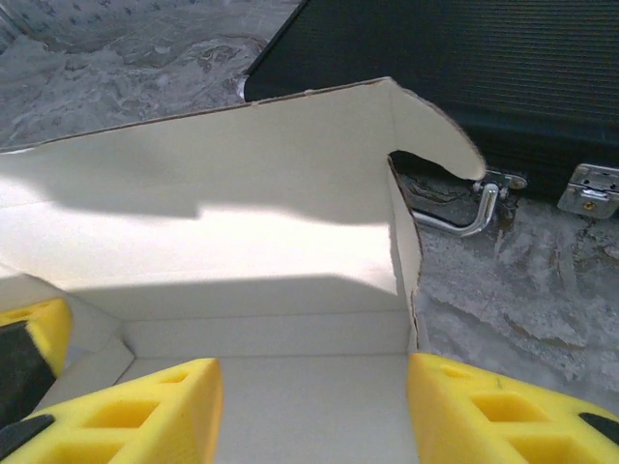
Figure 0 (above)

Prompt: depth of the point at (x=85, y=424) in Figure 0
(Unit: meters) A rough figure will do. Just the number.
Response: 0.06

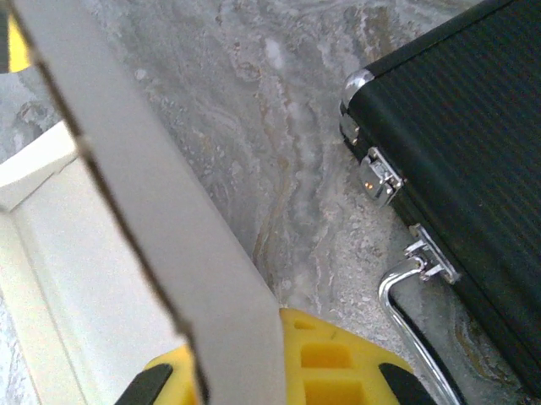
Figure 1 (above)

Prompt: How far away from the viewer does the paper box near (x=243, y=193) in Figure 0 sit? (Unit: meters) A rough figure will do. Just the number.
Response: 0.12

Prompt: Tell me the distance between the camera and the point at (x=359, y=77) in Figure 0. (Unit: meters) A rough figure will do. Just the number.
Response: 0.25

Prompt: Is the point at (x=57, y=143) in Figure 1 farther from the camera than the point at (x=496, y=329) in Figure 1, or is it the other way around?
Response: point at (x=57, y=143) in Figure 1

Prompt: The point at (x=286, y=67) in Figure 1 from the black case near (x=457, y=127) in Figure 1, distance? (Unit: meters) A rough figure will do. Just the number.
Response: 0.15

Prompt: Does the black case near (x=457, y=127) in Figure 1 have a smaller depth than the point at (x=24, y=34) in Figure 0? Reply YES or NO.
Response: YES

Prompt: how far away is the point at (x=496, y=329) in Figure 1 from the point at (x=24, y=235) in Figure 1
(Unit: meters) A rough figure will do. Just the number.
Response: 0.29

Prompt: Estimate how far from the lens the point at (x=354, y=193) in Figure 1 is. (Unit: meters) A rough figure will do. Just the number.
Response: 0.22

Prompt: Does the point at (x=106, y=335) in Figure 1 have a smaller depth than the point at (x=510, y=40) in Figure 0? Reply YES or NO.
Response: YES

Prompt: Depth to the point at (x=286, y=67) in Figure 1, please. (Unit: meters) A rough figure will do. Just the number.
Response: 0.26

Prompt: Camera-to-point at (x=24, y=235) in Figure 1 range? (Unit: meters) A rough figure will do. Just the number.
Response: 0.23

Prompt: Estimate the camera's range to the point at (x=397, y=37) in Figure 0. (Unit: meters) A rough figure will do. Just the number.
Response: 0.27

